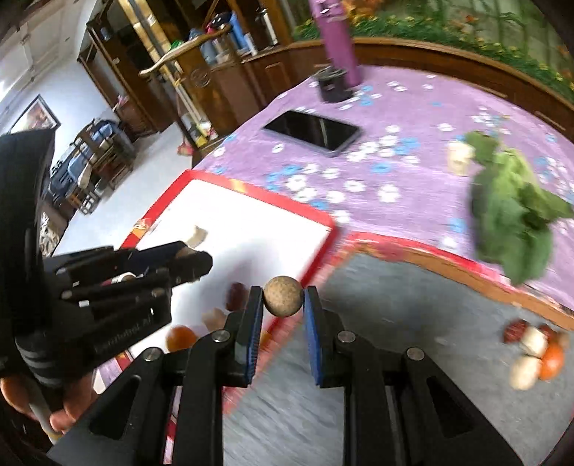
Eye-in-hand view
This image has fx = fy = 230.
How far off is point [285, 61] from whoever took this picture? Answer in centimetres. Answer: 109.8 cm
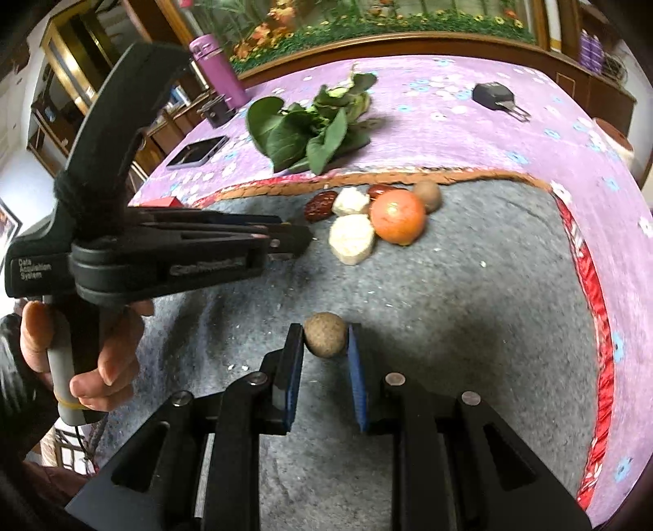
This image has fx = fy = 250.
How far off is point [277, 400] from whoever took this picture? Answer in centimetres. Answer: 7.2 cm
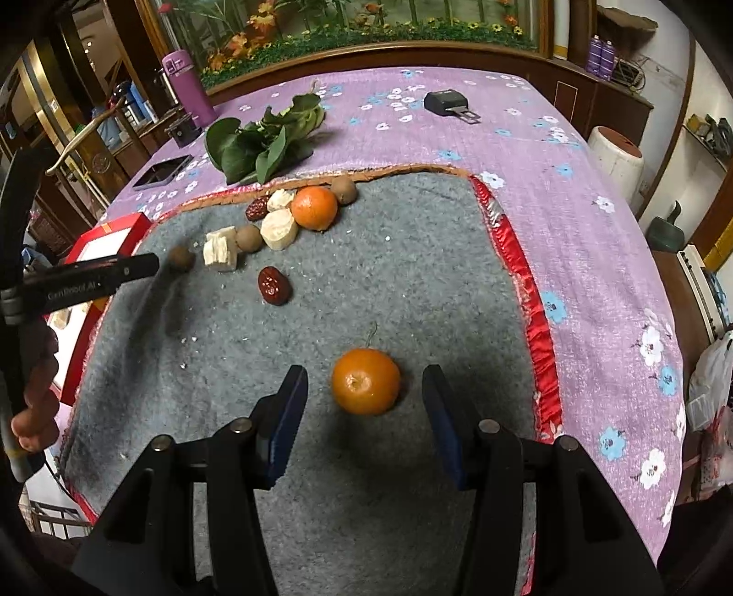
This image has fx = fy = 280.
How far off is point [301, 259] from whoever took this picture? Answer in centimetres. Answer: 20.3 cm
